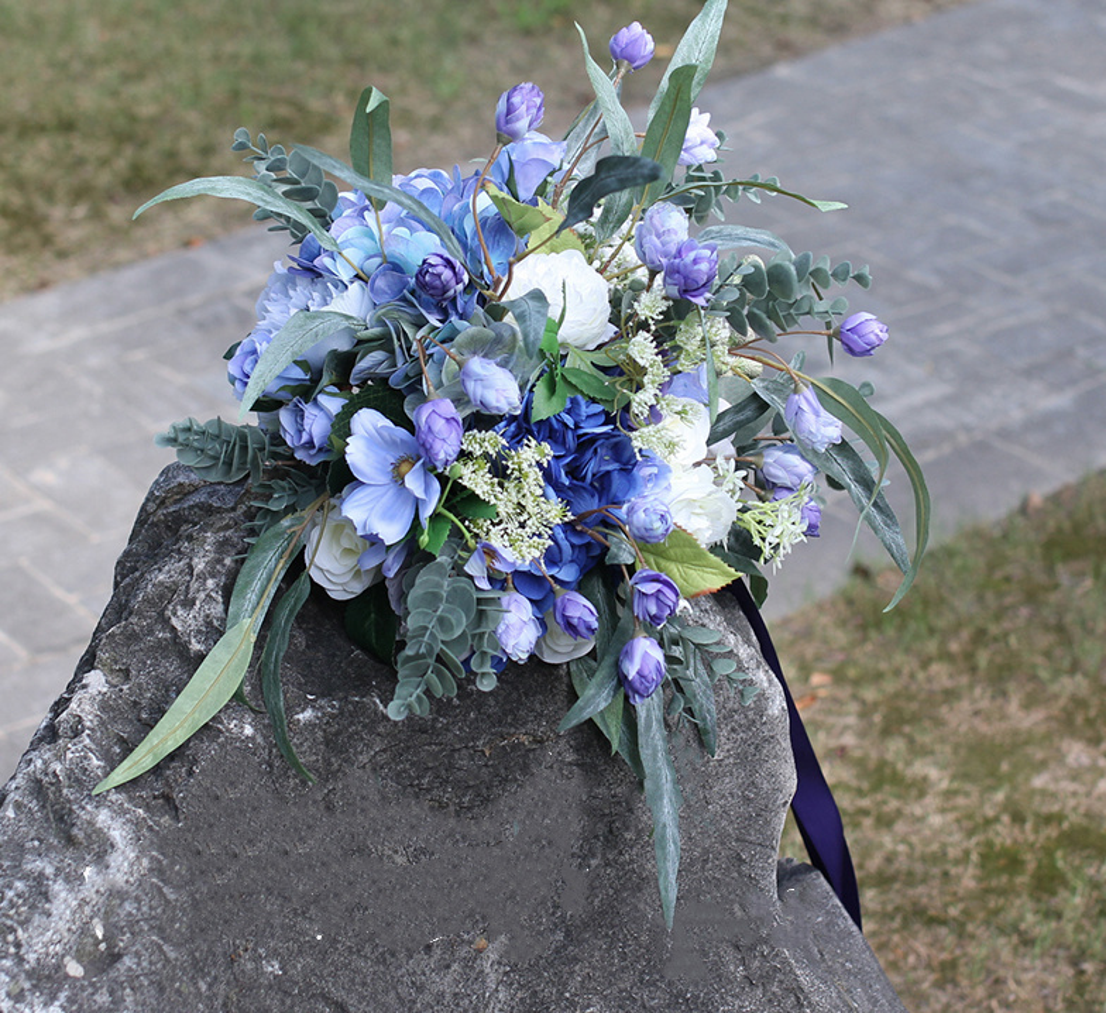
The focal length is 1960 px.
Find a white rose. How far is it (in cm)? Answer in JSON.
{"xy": [577, 289], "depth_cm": 101.5}
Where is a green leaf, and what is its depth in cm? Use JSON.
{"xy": [660, 796], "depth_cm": 104.5}
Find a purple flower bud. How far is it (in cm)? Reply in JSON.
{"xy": [439, 431], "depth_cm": 94.7}
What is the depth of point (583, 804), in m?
1.092
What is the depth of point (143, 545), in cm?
119.6
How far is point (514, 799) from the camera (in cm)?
108.3
